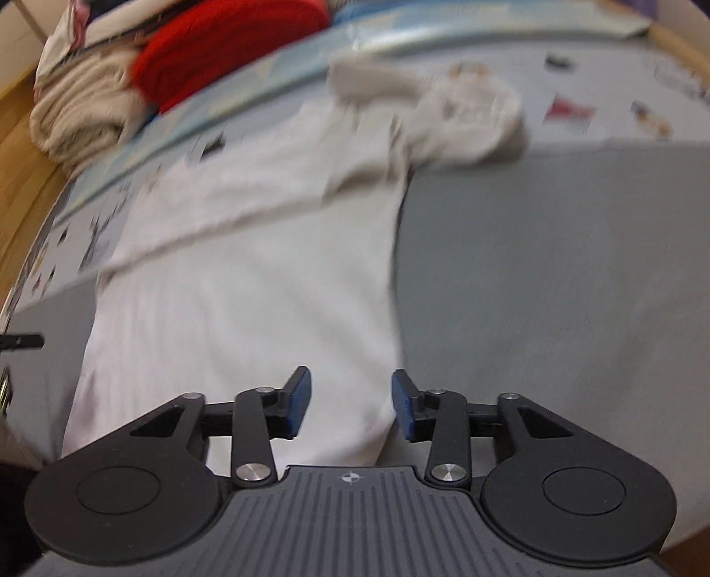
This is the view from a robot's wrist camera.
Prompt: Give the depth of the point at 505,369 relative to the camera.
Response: 201 mm.

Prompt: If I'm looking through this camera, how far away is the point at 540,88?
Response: 337 mm.

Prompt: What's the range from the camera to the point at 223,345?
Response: 280 mm.

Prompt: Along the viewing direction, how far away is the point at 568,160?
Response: 267 mm.

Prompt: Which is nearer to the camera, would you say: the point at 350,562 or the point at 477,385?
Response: The point at 350,562.

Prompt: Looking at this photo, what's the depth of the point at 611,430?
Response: 154 mm.

